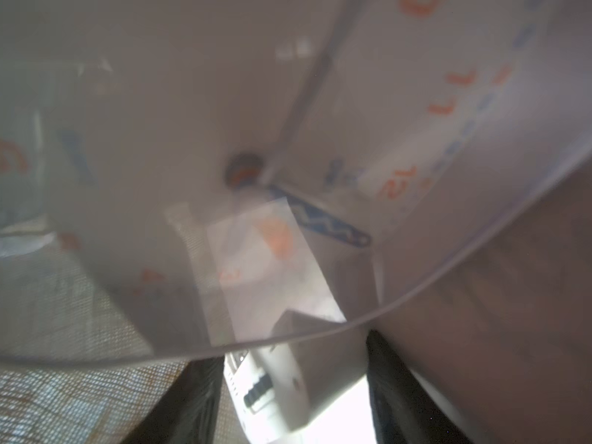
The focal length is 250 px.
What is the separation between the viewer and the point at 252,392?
0.093 m

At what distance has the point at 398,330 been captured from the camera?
90 millimetres

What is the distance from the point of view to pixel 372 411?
9.0cm

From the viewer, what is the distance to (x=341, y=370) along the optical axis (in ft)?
0.296

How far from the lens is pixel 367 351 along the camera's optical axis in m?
0.095

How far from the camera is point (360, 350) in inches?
3.69

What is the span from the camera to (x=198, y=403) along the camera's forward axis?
0.239ft

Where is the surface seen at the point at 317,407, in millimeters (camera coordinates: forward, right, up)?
(86, 7, -58)

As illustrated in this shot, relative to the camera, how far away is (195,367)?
76mm

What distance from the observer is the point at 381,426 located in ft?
0.277

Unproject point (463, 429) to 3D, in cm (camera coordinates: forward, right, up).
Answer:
(7.4, 4.7, -5.5)
